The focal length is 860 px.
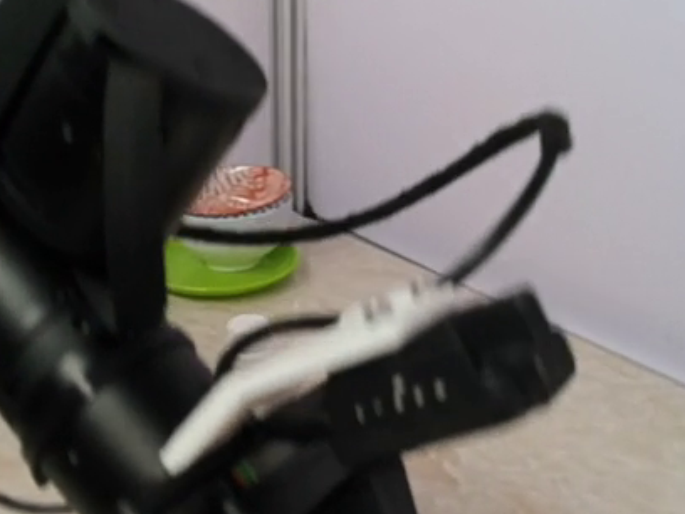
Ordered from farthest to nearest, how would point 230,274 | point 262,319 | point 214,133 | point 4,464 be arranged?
point 230,274 > point 262,319 > point 4,464 > point 214,133

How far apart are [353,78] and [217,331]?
0.346 meters

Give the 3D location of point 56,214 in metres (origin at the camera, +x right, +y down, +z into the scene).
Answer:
(-0.073, -0.011, 0.211)

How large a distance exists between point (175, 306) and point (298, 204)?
1.058 ft

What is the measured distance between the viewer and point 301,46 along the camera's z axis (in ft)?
3.148

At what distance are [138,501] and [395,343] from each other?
0.067 meters

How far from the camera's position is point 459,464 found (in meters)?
0.534

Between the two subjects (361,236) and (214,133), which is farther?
(361,236)

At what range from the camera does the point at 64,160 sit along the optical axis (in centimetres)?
20.5

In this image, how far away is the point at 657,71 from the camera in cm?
62.7

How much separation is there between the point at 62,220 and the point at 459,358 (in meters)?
0.108

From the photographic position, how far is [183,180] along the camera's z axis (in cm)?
21.2

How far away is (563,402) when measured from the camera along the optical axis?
23.83 inches

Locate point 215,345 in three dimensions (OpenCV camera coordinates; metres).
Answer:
(-0.101, 0.070, 0.676)

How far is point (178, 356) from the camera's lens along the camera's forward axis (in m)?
0.228

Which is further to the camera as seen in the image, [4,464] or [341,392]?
[4,464]

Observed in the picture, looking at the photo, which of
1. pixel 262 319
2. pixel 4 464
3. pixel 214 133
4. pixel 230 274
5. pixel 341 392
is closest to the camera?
pixel 341 392

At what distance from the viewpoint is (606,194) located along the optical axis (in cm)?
68.9

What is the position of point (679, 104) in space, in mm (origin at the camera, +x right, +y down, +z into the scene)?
(252, -114, 618)

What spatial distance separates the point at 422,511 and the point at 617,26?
39.9 cm

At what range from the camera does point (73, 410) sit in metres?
0.213

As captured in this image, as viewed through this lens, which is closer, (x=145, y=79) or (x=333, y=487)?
(x=145, y=79)
